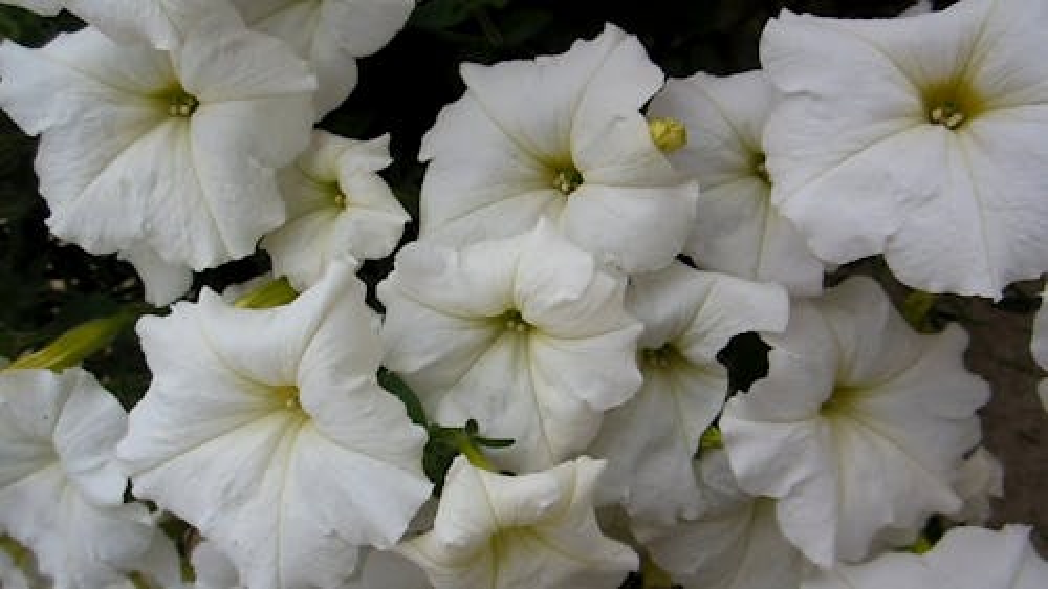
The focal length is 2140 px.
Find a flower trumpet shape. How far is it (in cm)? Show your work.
Position in the image: (856, 424)
Edges: (808, 556), (896, 313)
Size in the image = sqrt((896 - 808)^2 + (556 - 313)^2) = 258 px
Real size ≈ 6.6 cm
Distance from the camera = focal length * real size / size in the image = 2140 * 6.6 / 258 = 54.7 cm
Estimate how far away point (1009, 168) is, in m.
0.509
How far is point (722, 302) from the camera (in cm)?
53.3
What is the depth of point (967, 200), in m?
0.506
